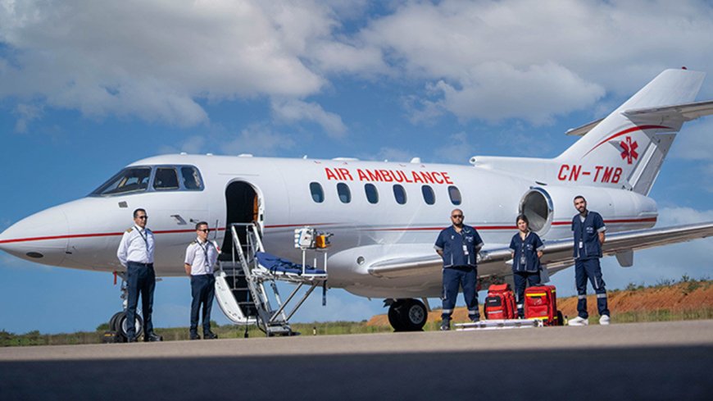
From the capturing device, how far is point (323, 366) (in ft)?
18.5

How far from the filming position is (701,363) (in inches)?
193

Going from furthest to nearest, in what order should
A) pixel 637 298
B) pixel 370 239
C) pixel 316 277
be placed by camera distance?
1. pixel 637 298
2. pixel 370 239
3. pixel 316 277

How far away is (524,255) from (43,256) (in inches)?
314

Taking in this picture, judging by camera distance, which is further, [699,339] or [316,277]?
[316,277]

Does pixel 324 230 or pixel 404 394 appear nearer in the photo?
pixel 404 394

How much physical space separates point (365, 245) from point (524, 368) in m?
13.5

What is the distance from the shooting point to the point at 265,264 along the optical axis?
50.8 feet

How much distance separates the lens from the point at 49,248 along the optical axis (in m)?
14.9

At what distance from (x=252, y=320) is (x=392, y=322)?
226 inches

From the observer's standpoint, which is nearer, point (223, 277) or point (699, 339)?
point (699, 339)

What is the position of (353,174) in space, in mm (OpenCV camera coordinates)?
(-60, -551, 18734)

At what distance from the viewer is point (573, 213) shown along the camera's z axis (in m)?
20.7

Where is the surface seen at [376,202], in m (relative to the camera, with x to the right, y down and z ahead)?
(0.42, 0.05, 18.75)

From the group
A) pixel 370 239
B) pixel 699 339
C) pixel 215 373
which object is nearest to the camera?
pixel 215 373

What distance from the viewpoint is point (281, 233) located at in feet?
55.6

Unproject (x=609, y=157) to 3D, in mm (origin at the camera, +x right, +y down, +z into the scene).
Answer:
(6479, -1092, 22859)

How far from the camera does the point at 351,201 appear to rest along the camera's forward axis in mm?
18266

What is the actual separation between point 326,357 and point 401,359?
79 cm

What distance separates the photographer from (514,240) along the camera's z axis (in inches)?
577

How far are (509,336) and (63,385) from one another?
4841 millimetres

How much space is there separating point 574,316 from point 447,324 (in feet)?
67.5

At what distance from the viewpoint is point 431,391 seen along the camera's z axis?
403 cm
